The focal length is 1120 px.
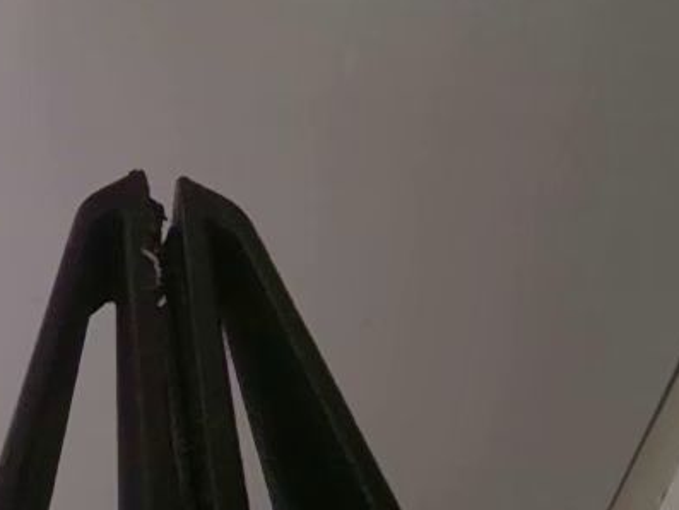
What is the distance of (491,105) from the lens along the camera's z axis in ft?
2.162

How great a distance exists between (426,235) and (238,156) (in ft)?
0.417

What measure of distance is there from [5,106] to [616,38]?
33.7 cm

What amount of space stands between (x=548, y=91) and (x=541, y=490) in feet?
1.095

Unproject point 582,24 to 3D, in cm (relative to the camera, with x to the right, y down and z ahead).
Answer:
(12.2, -12.1, 63.2)

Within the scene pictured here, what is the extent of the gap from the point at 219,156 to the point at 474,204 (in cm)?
15.4

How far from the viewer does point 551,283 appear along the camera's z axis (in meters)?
0.740

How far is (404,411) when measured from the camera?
81.0 cm

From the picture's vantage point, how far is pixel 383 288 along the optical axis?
2.426ft

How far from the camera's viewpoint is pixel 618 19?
2.069 feet

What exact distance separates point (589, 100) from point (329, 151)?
0.142m

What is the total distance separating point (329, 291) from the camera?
2.419ft

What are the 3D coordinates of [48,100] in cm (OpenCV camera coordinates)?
(-17.0, -9.2, 63.8)

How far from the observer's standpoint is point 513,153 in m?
0.679

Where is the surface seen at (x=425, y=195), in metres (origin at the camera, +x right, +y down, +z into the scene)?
(0.047, -0.035, 0.695)

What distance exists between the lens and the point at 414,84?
64.8cm

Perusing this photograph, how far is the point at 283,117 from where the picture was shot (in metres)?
0.655
